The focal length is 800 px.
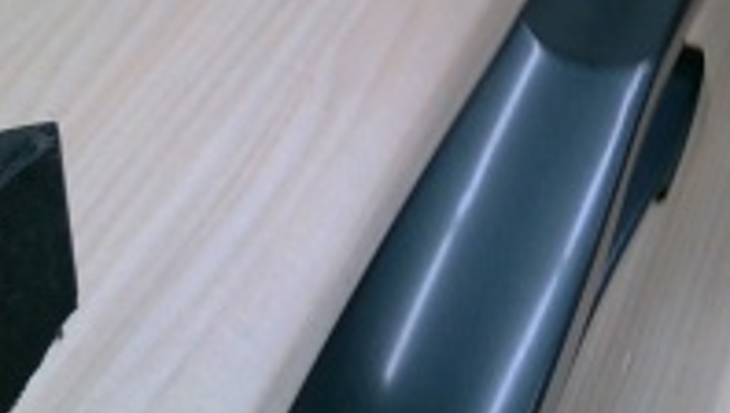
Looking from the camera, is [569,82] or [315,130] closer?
[569,82]

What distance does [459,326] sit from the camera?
0.139m

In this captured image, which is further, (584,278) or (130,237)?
(130,237)

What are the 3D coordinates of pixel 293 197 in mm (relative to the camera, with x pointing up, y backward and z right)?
(3, -243, -22)

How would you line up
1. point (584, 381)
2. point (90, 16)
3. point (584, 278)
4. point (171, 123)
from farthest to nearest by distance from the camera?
point (90, 16)
point (171, 123)
point (584, 381)
point (584, 278)

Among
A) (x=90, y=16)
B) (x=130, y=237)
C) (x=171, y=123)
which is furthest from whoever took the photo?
(x=90, y=16)

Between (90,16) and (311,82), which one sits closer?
(311,82)

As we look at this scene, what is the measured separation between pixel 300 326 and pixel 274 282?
1.6cm

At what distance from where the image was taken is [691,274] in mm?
221

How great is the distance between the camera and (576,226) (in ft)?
0.456

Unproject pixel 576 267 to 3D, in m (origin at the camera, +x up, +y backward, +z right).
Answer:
(-0.010, -0.139, 0.037)

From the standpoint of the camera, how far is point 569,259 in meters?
0.138

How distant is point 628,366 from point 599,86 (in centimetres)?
9.4

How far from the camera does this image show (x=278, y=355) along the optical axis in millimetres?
216

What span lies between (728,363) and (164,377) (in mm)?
147

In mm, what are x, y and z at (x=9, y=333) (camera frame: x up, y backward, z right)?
(-13, -83, -36)

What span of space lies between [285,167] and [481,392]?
0.129m

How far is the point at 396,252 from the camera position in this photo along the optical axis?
0.478 feet

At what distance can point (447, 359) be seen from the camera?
0.138 meters

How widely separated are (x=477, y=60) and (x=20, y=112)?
6.09 inches

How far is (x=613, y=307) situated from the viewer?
8.57 inches

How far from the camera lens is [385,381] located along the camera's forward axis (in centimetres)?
14.0

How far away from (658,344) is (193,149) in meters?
0.149
